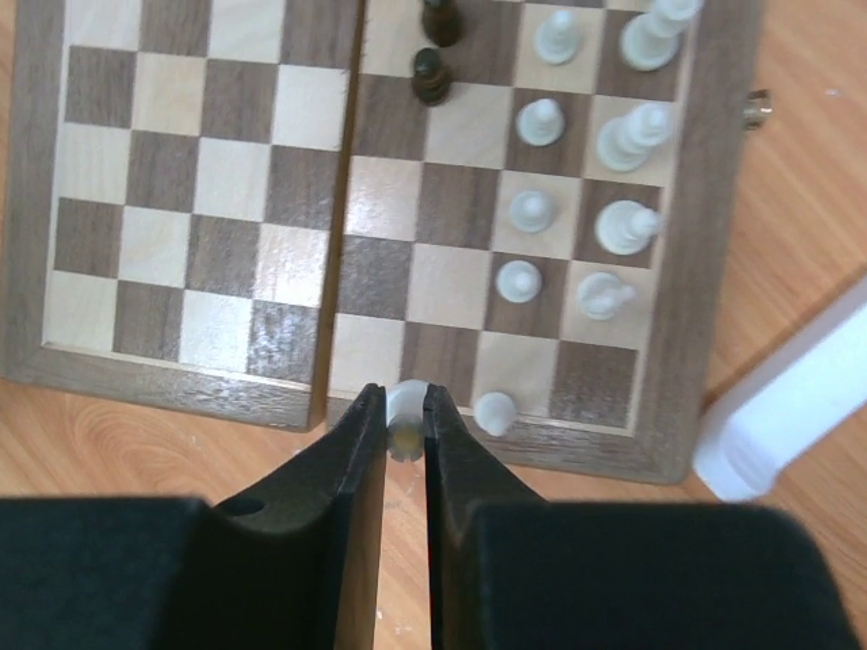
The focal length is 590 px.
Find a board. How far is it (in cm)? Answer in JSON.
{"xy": [602, 378], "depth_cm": 22.4}
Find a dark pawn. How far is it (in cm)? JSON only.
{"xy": [430, 71], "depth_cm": 19.5}
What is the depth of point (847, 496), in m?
0.24
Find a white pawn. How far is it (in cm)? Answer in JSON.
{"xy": [542, 115], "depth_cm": 21.0}
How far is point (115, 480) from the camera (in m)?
0.28
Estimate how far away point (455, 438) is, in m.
0.10
